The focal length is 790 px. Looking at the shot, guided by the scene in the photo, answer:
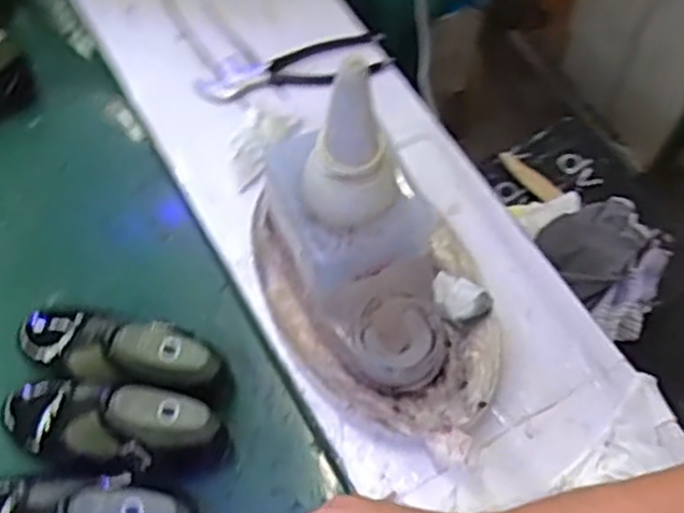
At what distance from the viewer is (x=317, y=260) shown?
584 millimetres

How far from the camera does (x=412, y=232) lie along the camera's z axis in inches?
23.98

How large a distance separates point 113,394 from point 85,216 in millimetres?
252

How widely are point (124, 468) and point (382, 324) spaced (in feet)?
0.794

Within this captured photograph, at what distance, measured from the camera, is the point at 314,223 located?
59.7 centimetres

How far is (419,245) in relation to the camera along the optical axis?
0.636 m

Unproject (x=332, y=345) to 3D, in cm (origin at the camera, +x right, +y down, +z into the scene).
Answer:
(-0.8, 7.5, 66.5)

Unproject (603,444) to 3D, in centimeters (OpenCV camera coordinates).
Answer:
(20.8, 14.9, 62.4)

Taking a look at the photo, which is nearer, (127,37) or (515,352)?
(515,352)

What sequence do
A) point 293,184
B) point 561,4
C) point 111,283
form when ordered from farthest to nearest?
point 561,4 → point 111,283 → point 293,184

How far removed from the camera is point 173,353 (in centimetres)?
65.2

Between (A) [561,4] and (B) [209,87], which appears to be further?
(A) [561,4]

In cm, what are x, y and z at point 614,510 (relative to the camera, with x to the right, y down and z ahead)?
(13.1, 12.2, 37.9)

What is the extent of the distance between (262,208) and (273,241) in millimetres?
31

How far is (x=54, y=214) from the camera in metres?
0.820

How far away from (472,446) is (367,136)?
25.0 cm

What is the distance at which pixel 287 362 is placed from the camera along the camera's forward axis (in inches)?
26.36

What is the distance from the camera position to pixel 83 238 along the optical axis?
809 millimetres

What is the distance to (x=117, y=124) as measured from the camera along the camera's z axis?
2.786 feet

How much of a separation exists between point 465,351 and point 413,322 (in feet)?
0.168

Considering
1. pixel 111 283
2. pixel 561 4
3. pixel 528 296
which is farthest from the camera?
pixel 561 4

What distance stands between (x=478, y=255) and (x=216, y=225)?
0.241 m

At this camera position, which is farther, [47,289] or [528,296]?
[47,289]
